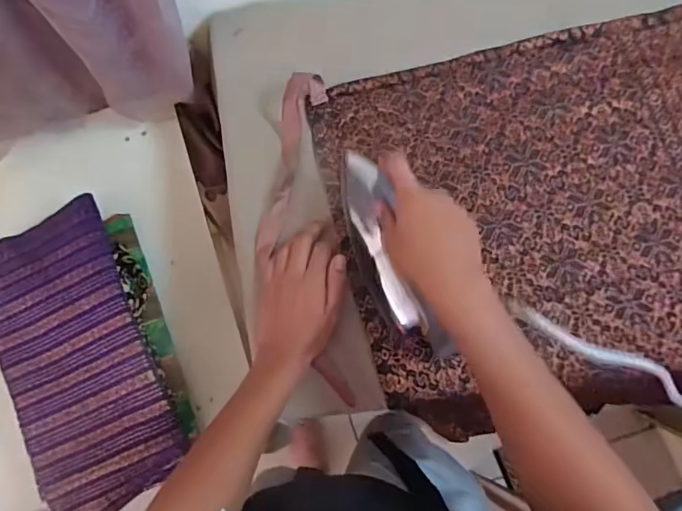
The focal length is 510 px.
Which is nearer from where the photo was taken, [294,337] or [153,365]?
[294,337]

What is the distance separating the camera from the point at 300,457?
118.8 cm

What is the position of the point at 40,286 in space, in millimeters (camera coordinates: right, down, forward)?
(-360, 37, 571)

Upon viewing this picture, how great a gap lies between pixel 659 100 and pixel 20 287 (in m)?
0.764

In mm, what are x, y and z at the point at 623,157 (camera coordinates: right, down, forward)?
(302, -107, 599)

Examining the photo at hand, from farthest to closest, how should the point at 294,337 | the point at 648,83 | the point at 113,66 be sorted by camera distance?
the point at 648,83
the point at 113,66
the point at 294,337

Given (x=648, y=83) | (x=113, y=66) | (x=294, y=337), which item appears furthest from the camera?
(x=648, y=83)

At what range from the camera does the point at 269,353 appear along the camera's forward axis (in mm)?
474

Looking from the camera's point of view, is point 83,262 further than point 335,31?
No

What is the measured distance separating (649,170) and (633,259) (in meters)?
0.103

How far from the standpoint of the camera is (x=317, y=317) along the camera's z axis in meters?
0.487

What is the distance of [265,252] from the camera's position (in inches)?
21.15

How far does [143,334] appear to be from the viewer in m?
0.576

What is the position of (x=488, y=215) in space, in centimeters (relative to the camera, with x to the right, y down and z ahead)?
(15.3, -4.3, 57.4)

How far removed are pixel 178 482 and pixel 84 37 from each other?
437mm

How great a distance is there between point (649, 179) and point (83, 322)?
64.7cm

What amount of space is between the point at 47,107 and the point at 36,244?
6.67 inches

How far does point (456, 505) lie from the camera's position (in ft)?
1.691

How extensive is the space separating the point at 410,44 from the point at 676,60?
0.969 ft

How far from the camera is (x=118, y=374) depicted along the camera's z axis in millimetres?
558

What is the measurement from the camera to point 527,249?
0.567 metres

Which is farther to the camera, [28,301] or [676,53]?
[676,53]

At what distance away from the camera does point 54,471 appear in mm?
542
